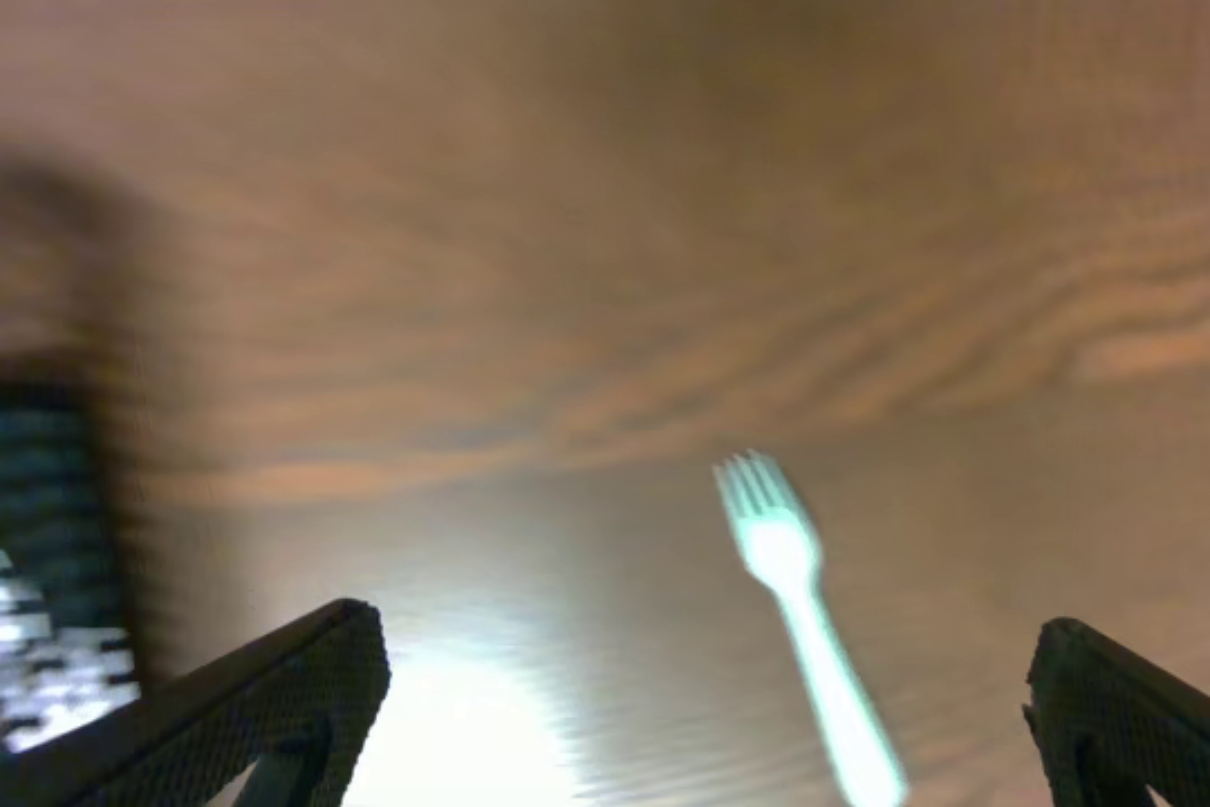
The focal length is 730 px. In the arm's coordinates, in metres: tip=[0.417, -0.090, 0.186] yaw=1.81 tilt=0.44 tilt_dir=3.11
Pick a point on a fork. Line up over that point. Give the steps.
Fork: at (769, 523)
Spot straight below the gripper: (641, 486)
Offset right in the picture ≈ 0.051 m
Offset up in the picture ≈ -0.015 m
Picture right, in the arm's axes = (cos(yaw), sin(yaw)) = (cos(1.81), sin(1.81)) = (-0.237, 0.972)
Picture up, in the arm's axes = (-sin(yaw), cos(yaw)) = (-0.972, -0.237)
Move = offset right · picture right + offset up · picture up = 0.051 · (-0.237, 0.972) + (-0.015) · (-0.972, -0.237) = (0.002, 0.053) m
Target = tip + move = (0.417, -0.090) + (0.002, 0.053) = (0.419, -0.037) m
Distance to move = √(0.002² + 0.053²) = 0.053 m
Lined up before the move (within 0.02 m)? 0.053 ≥ 0.02, so no
